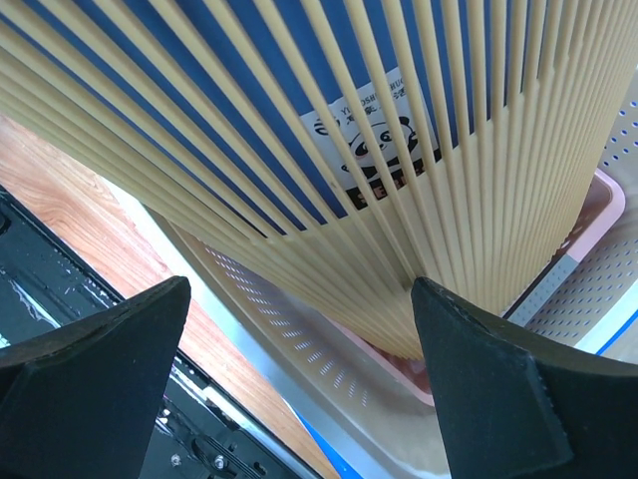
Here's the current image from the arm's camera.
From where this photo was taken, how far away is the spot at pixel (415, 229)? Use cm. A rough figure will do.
13 cm
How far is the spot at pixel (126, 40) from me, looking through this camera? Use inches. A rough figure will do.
3 in
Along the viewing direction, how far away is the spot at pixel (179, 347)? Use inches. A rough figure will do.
17 in
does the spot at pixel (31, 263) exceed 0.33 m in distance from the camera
yep
